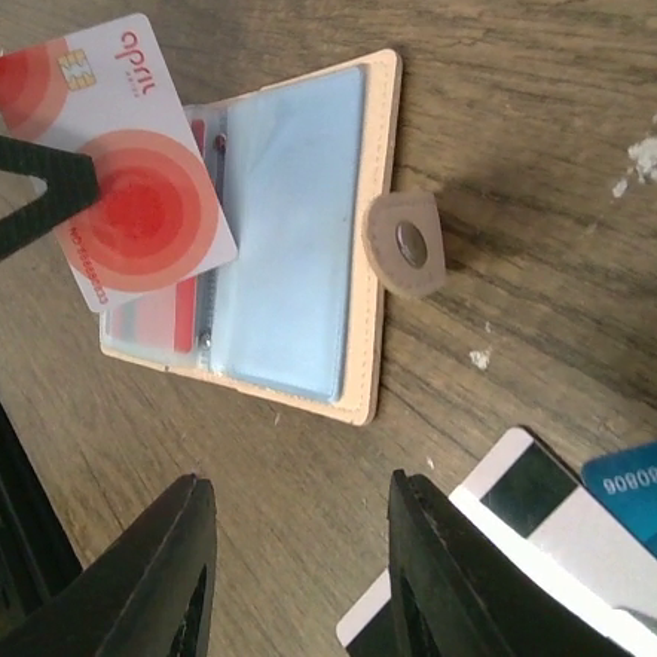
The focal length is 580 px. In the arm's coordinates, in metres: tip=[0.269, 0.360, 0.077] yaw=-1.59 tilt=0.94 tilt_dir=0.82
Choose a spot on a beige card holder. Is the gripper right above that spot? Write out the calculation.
Beige card holder: pixel (355, 405)
Spot straight below the gripper: (484, 470)
Offset right in the picture: about -0.036 m
Offset up in the picture: about 0.014 m
Picture right, in the arm's axes = (cos(yaw), sin(yaw)) = (cos(-1.59), sin(-1.59)) = (-0.019, -1.000)
Picture up, in the arm's axes = (-sin(yaw), cos(yaw)) = (1.000, -0.019)
Move = offset right * picture right + offset up * picture up = -0.036 * (-0.019, -1.000) + 0.014 * (1.000, -0.019) = (0.015, 0.036) m
Target = tip + move = (0.269, 0.360) + (0.015, 0.036) = (0.284, 0.396) m
Distance to move = sqrt(0.015^2 + 0.036^2) = 0.039 m
Lined up (within 0.02 m)? 0.039 >= 0.02, so no
